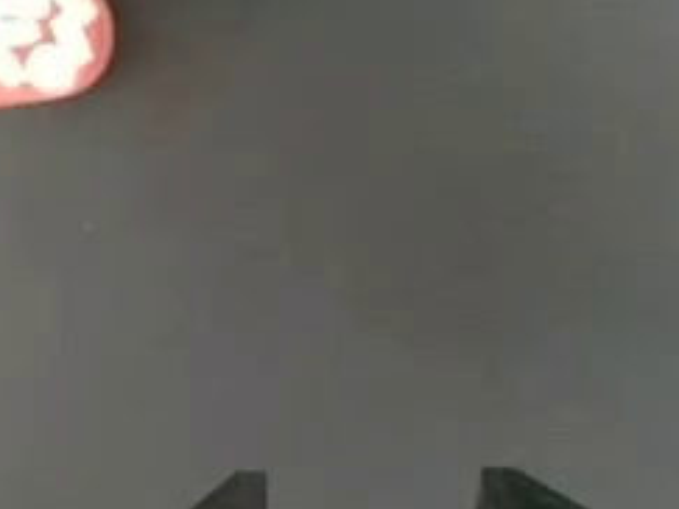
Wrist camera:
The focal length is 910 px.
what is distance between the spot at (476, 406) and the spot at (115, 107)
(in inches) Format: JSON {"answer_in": 3.2}
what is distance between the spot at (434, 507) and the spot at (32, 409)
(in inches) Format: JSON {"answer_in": 3.2}
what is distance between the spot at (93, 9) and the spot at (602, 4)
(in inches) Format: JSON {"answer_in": 3.1}
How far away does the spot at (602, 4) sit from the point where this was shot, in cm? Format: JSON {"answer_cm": 14.2}
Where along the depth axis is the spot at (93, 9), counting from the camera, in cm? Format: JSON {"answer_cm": 15.0}
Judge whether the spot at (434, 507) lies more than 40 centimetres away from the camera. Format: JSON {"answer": false}
